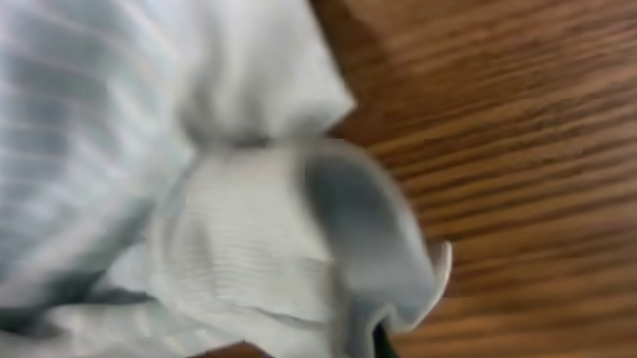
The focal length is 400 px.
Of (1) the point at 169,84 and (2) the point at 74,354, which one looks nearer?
(1) the point at 169,84

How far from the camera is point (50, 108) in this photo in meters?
0.105

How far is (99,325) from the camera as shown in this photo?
0.137 m

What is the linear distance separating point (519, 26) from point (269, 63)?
0.172 ft

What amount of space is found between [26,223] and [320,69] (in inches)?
4.22

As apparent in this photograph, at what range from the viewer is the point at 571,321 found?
0.104 metres

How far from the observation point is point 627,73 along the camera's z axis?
73 millimetres

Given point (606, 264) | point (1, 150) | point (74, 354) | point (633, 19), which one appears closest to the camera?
point (633, 19)

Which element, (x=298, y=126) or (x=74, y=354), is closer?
(x=298, y=126)

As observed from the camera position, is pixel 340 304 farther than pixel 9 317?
No

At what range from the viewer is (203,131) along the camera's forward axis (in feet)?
0.336

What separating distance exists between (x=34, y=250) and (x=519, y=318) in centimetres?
15.0

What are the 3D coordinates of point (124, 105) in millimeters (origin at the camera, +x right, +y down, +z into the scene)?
(-49, -19, 103)

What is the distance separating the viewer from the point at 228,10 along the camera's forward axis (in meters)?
0.085

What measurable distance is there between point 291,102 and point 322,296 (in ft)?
0.142

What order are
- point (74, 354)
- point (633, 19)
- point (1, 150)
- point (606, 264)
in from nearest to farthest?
point (633, 19) < point (606, 264) < point (1, 150) < point (74, 354)

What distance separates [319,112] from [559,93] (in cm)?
5.1

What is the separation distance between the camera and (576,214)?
9.0 cm

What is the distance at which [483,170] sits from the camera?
0.091m

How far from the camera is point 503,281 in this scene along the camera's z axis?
0.342ft

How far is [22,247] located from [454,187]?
13.5 cm

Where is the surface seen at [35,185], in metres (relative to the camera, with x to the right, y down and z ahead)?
(-0.082, 0.002, 0.121)

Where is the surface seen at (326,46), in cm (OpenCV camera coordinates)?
(0.2, -2.9, 8.8)
